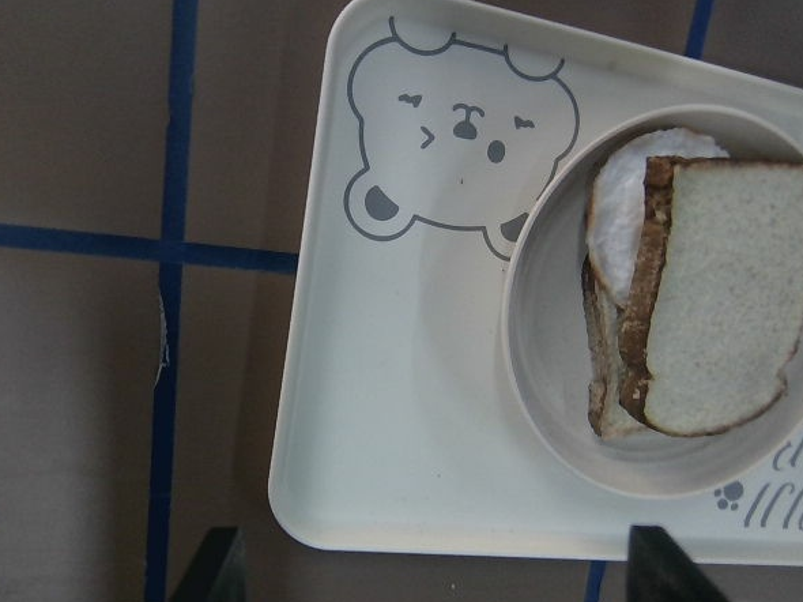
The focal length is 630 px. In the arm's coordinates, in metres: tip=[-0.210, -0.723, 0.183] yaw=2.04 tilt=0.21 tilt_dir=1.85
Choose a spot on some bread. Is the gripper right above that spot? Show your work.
Bread: pixel (711, 324)
Spot straight below the gripper: (338, 383)
Offset right in the picture ≈ 0.169 m
Offset up in the picture ≈ 0.032 m
Picture right, in the arm's axes = (cos(yaw), sin(yaw)) = (cos(2.04), sin(2.04)) = (-0.452, 0.892)
Picture up, in the arm's axes = (-sin(yaw), cos(yaw)) = (-0.892, -0.452)
Move = offset right * picture right + offset up * picture up = 0.169 * (-0.452, 0.892) + 0.032 * (-0.892, -0.452) = (-0.105, 0.136) m
Goal = tip + move = (-0.210, -0.723) + (-0.105, 0.136) = (-0.315, -0.587) m
Length of the move = sqrt((-0.105)^2 + 0.136^2) = 0.172 m
Lined up (within 0.02 m)? 0.172 >= 0.02, so no
